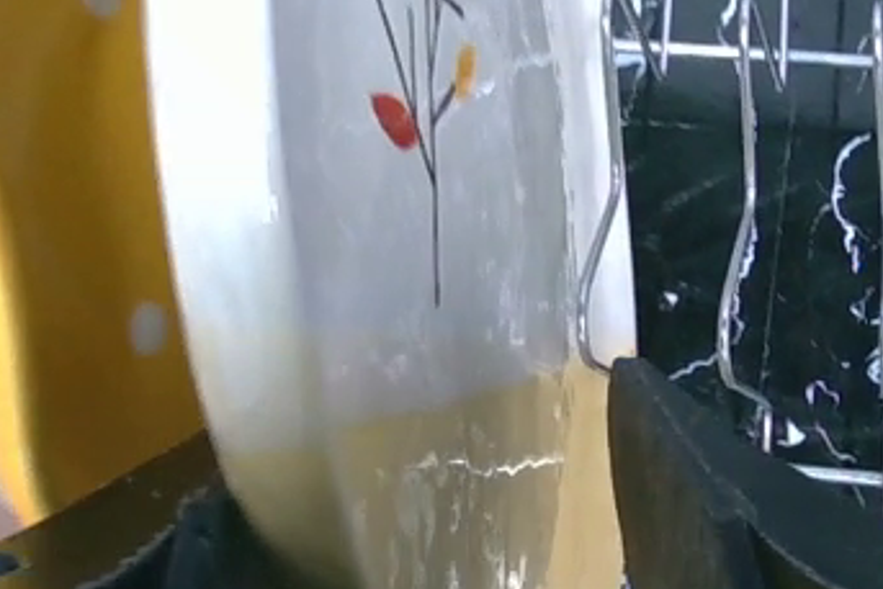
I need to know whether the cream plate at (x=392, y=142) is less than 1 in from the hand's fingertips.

no

